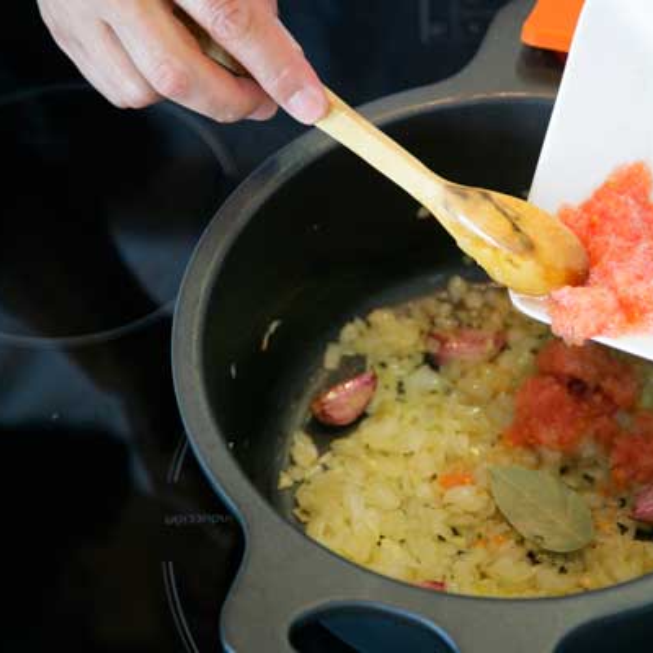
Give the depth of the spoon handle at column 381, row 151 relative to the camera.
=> The camera is 21.9 in from the spoon handle at column 381, row 151.
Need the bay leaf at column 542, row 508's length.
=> Approximately 1.8 in.
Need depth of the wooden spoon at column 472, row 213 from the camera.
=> About 22.1 in.
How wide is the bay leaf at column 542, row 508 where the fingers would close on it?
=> Around 1.0 in across.
